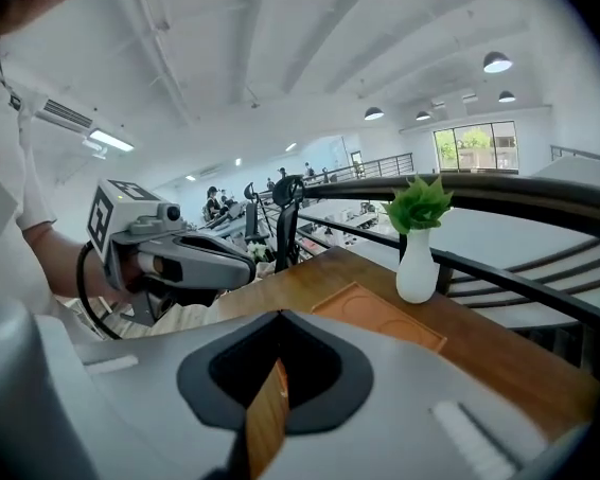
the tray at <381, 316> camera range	0.31 meters
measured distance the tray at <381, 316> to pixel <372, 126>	6.57 meters
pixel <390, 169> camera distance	5.59 meters
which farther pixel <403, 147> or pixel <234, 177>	pixel <403, 147>
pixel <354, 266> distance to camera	0.61 meters
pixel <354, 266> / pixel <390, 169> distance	6.64 meters
